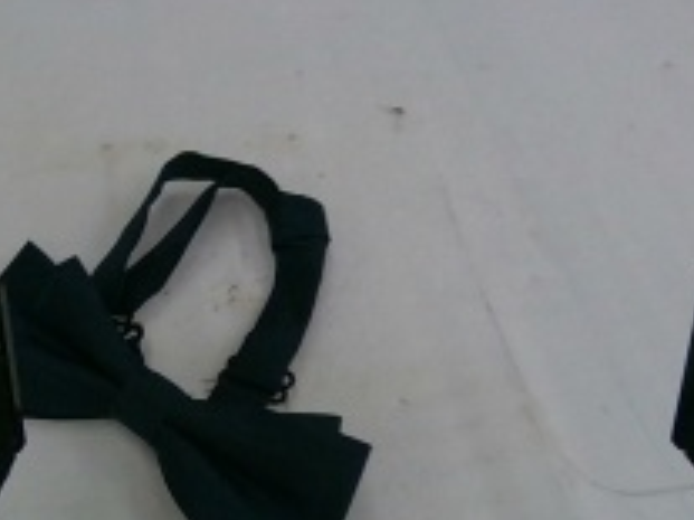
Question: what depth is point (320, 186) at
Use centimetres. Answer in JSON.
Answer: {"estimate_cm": 27.3}

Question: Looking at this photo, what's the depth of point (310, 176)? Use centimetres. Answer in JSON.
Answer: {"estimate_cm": 27.5}

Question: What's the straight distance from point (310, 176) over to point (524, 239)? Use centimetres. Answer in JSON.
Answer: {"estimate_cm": 8.5}

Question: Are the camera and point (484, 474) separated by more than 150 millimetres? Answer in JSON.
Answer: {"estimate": true}

